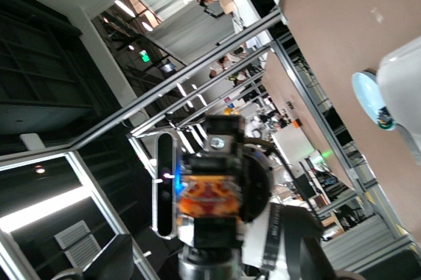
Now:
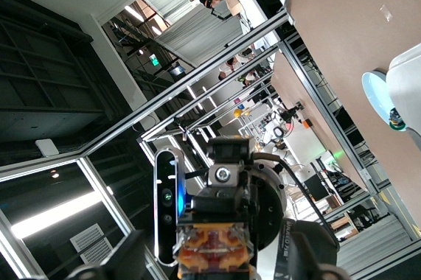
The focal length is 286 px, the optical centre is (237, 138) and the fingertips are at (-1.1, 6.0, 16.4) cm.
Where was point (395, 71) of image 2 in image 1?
[386, 70]
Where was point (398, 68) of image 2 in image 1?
[389, 67]
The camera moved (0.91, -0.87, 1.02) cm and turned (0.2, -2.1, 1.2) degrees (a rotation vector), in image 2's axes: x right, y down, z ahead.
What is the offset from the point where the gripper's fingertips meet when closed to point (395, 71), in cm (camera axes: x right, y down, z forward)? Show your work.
Same point in image 1: (386, 70)
Lens distortion: small
With the camera's turn undone = (386, 70) rotated by (-0.2, 2.1, -1.2) degrees = (398, 66)
Shift in y = 66 - 71 = -5 px, too small to triangulate
Depth by eye ≈ 30.9 cm
Right of the camera = (x - centre x) × depth / focal length = (395 - 237) × 30.9 / 286 = 17.1 cm
Down from the camera = (y - centre y) × depth / focal length = (71 - 138) × 30.9 / 286 = -7.2 cm
From the fingertips = (right, down, depth) - fingertips = (17.1, -7.2, 30.9) - (-1.1, 6.0, 16.4) = (18.2, -13.2, 14.5) cm
Between the fingers? no
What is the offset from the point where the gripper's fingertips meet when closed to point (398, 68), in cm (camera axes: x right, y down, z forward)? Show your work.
Same point in image 1: (389, 67)
Lens distortion: small
With the camera's turn undone = (389, 67) rotated by (-0.2, 2.1, -1.2) degrees = (401, 63)
Shift in y = 63 - 68 = -5 px, too small to triangulate
Depth by eye ≈ 30.0 cm
Right of the camera = (x - centre x) × depth / focal length = (398 - 237) × 30.0 / 286 = 16.9 cm
Down from the camera = (y - centre y) × depth / focal length = (68 - 138) × 30.0 / 286 = -7.3 cm
From the fingertips = (right, down, depth) - fingertips = (16.9, -7.3, 30.0) - (-1.1, 6.0, 16.4) = (18.0, -13.3, 13.6) cm
Between the fingers? no
